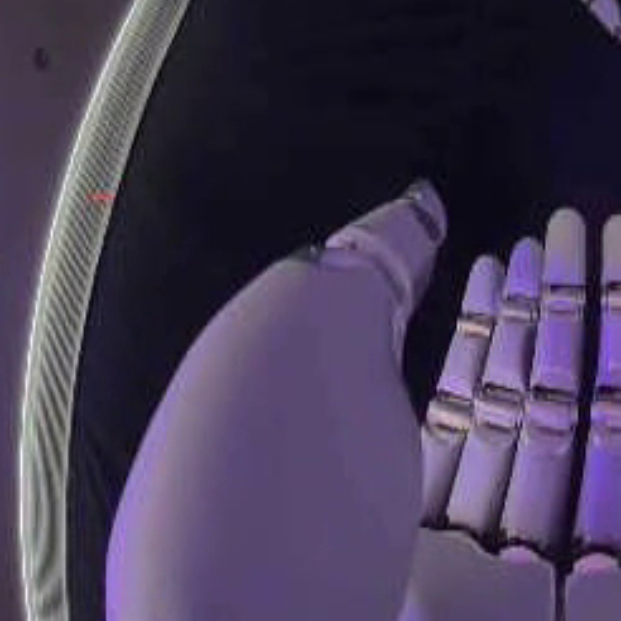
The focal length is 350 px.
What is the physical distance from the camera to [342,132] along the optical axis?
25.96 inches

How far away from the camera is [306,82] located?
0.740 m

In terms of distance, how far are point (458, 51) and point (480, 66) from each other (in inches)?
2.03

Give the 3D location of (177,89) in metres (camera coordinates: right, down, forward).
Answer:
(-0.453, -0.573, 1.022)

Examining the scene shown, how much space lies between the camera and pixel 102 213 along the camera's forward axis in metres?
1.060

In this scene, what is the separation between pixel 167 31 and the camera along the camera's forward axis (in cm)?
113.8

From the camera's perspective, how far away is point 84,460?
0.933 m

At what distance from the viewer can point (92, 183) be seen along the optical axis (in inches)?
41.56

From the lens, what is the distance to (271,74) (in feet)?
2.644

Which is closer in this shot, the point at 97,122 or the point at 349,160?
the point at 349,160

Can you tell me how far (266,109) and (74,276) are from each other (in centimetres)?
78.3

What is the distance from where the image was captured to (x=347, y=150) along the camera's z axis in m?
0.644

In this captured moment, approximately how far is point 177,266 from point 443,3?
783 millimetres

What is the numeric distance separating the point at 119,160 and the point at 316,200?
33.10 inches

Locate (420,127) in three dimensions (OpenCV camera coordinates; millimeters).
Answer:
(192, -272, 574)

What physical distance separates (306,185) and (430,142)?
0.818 feet

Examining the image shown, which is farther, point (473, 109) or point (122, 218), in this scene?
point (122, 218)

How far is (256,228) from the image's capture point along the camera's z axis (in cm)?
71.7

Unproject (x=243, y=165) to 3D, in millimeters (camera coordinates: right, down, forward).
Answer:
(-161, -268, 777)

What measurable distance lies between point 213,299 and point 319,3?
0.673 metres

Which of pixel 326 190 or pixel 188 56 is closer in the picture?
pixel 326 190
